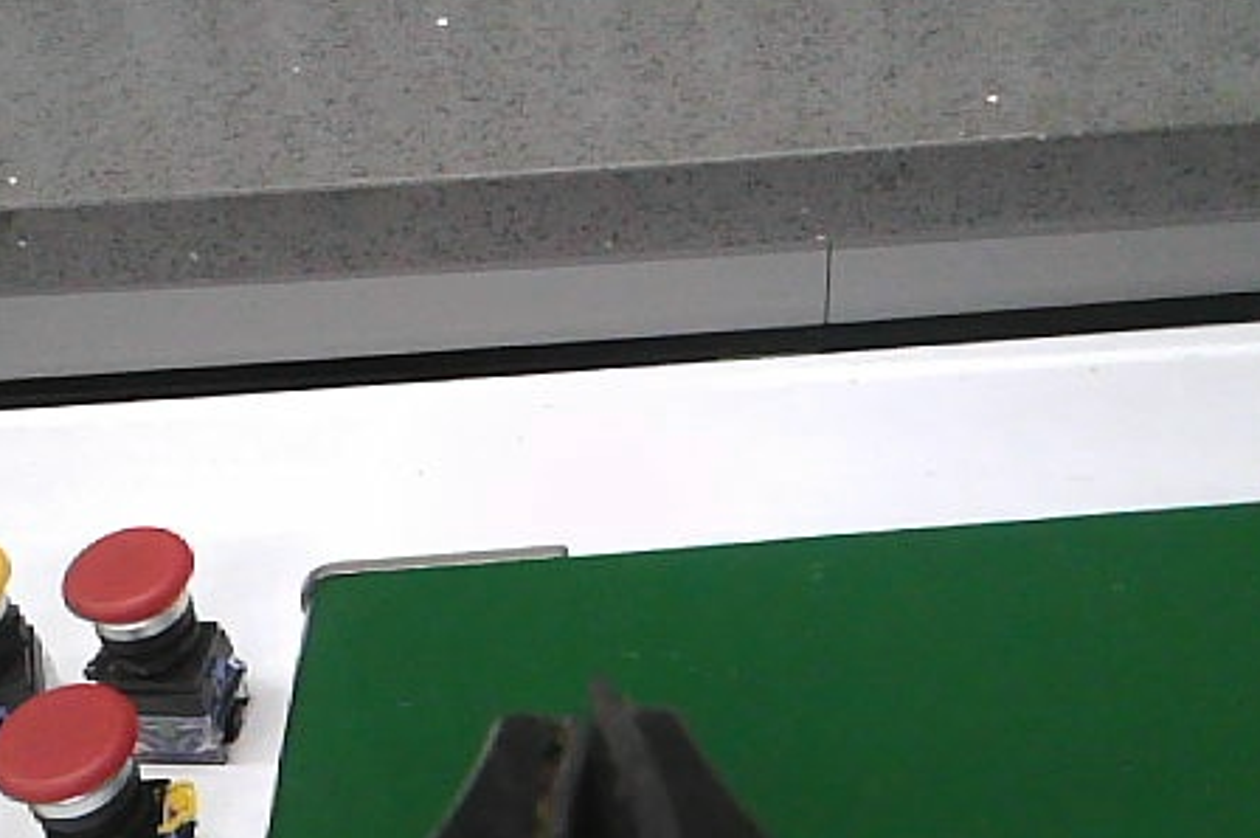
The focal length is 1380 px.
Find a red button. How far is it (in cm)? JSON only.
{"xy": [130, 575], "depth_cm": 40.7}
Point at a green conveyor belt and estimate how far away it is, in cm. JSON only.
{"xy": [1056, 746], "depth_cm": 34.0}
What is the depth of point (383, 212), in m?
0.55
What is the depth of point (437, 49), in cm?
62.8
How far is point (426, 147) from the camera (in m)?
0.55
